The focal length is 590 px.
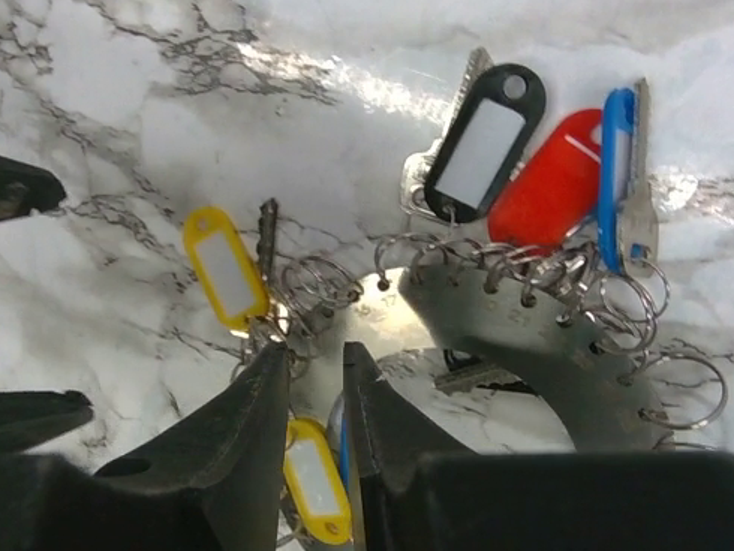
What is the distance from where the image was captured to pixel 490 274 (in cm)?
17.6

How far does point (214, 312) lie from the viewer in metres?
0.22

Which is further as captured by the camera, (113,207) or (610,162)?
(113,207)

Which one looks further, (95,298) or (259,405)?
(95,298)

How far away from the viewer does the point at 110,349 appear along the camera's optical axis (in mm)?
242

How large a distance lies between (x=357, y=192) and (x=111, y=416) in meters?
0.15

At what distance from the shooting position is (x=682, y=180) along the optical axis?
16.5 cm

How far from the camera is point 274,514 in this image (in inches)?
4.14

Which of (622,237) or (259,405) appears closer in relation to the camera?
(259,405)

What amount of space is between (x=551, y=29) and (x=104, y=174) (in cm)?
17.0

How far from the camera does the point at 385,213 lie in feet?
0.64

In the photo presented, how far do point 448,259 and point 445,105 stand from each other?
4.8cm

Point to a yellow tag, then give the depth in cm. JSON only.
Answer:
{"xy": [316, 478], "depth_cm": 21.1}

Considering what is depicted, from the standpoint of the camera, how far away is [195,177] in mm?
215

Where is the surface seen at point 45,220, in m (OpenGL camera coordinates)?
(-0.137, 0.023, -0.242)

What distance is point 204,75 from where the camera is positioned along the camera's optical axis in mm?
207

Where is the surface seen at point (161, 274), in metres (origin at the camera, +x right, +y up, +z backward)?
(-0.081, 0.000, -0.227)

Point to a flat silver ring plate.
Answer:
[559, 351]

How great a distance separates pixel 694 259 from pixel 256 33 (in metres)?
0.15
